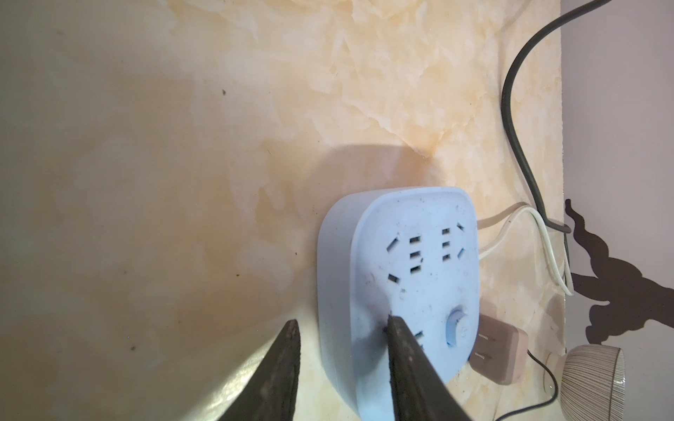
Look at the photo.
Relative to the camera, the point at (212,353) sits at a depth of 9 cm.
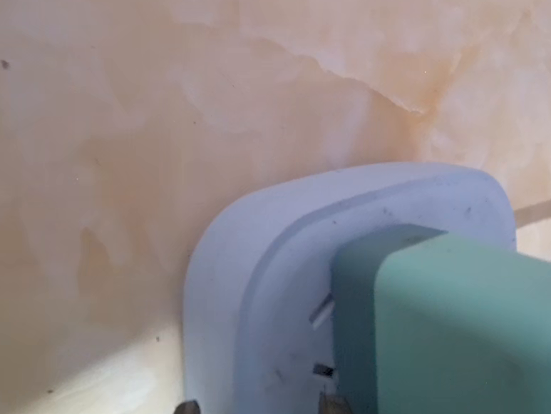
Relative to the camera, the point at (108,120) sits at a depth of 11 cm.
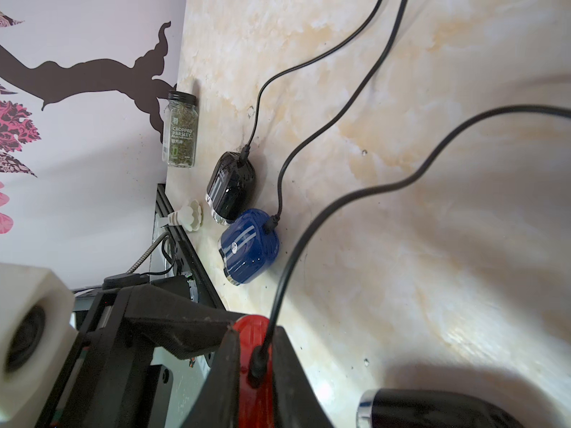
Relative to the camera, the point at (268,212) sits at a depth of 24 cm.
